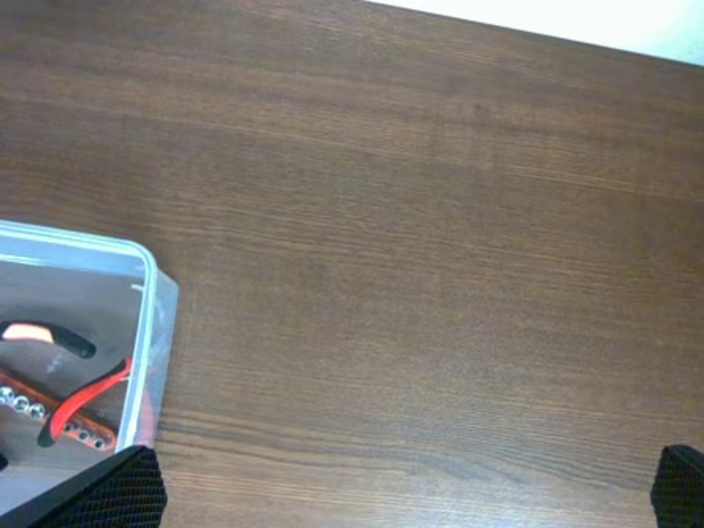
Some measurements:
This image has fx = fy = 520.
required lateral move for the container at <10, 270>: left
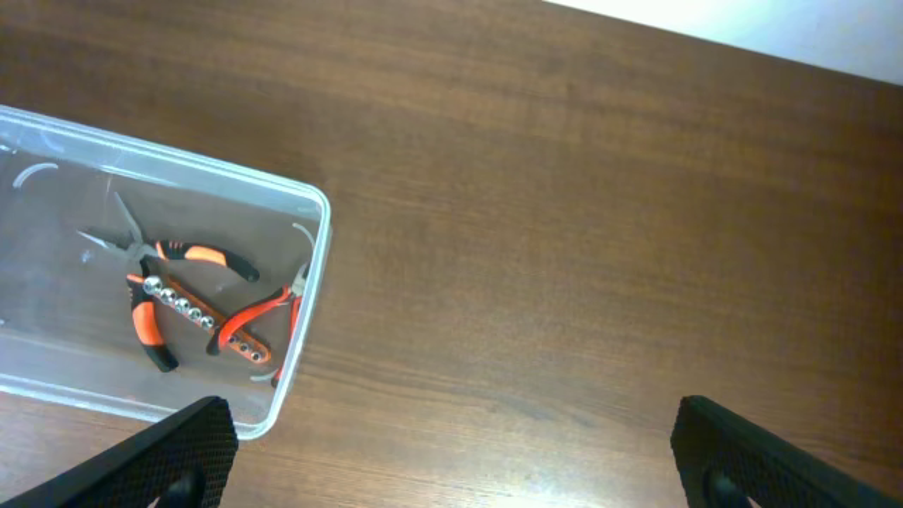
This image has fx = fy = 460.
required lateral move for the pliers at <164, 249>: left
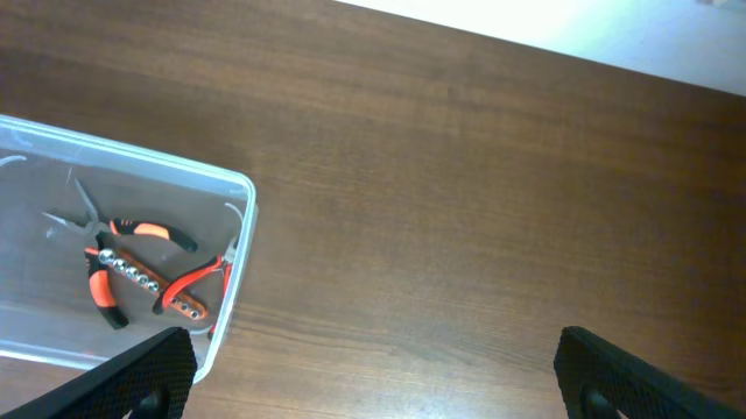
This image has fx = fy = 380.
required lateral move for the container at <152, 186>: left
